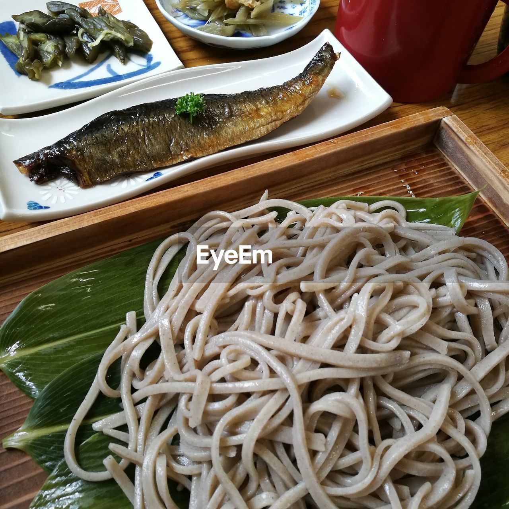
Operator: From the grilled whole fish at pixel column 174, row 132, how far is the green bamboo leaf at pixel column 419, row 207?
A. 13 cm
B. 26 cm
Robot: A. 13 cm
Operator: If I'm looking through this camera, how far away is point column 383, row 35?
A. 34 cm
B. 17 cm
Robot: A. 34 cm
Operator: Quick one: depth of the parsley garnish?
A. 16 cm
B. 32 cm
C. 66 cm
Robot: B. 32 cm
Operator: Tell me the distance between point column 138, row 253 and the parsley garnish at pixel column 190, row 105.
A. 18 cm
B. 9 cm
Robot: B. 9 cm
